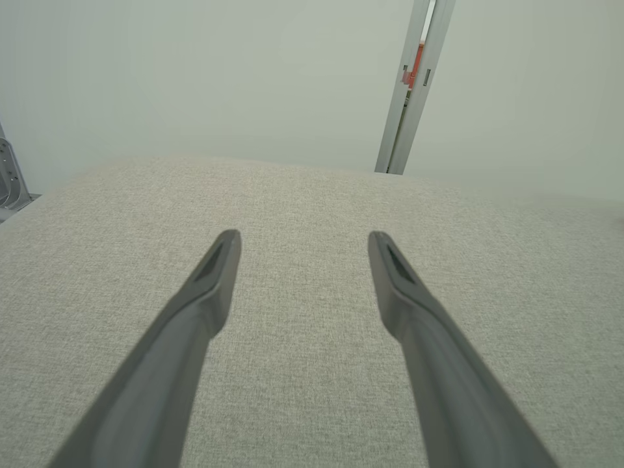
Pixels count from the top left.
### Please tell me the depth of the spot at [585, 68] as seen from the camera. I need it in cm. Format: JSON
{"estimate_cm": 69}

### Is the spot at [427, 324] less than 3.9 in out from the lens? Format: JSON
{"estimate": true}

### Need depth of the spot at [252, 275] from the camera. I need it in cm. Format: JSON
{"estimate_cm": 27}

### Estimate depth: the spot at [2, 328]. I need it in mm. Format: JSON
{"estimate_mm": 204}

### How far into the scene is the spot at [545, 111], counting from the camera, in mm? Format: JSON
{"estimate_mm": 741}

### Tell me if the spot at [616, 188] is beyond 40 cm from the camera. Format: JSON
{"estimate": true}

